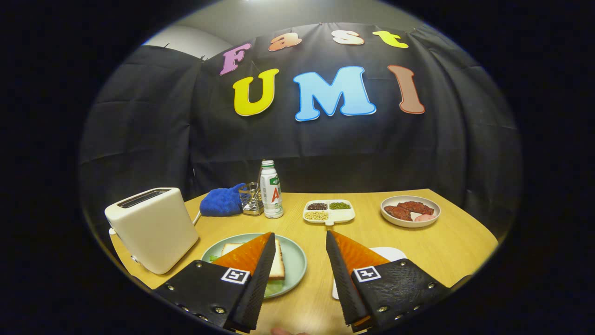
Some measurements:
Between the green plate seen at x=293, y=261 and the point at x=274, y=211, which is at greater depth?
the point at x=274, y=211

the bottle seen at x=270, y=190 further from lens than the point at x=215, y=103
no

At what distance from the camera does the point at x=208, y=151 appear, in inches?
33.2 inches

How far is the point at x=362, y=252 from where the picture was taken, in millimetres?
93 millimetres

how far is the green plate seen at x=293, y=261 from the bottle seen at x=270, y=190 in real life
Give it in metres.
0.253 metres

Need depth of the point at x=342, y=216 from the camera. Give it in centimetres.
44.7 centimetres

